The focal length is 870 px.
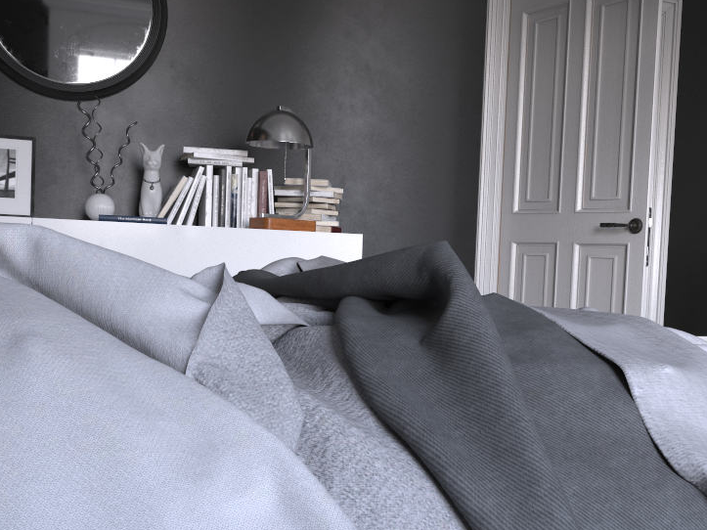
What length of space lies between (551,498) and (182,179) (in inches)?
143

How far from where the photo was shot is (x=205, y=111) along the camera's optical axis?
4.62 metres

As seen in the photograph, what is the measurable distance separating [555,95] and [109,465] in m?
4.45

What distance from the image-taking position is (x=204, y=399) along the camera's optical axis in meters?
0.85

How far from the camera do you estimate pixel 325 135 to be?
4832 mm

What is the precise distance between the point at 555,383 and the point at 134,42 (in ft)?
12.9

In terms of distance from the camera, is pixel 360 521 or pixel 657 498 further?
pixel 657 498

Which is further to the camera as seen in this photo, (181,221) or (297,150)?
(297,150)

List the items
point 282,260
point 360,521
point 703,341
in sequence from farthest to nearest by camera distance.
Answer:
point 282,260, point 703,341, point 360,521

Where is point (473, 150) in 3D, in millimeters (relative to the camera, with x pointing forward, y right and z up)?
(5121, 712, 679)

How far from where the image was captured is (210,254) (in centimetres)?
399

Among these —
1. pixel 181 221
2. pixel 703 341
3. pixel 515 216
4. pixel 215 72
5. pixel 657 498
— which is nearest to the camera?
pixel 657 498

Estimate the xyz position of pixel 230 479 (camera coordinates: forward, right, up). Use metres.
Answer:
(0.78, -0.11, -0.19)

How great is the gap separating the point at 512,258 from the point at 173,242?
209cm

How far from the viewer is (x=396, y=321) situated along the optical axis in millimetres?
1134

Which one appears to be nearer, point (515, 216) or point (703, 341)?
point (703, 341)

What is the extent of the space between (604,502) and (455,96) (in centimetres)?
441

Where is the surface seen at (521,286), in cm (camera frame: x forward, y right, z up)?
(503, 99, -12)

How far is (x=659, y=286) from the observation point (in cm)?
554

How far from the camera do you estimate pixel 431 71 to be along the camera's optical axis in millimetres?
5019

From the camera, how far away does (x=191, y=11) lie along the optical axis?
459 cm

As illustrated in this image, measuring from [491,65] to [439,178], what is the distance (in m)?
0.74

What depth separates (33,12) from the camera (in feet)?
14.2
